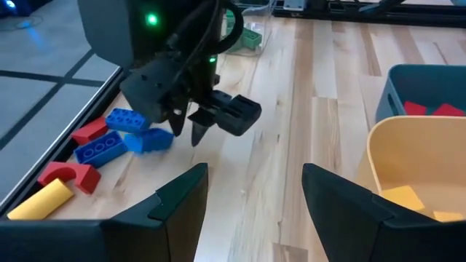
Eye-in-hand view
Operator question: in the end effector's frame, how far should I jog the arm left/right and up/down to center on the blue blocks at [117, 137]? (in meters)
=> You'd move 0.190 m left and 0.072 m down.
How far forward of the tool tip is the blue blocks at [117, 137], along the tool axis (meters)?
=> I'd say 0.236 m.
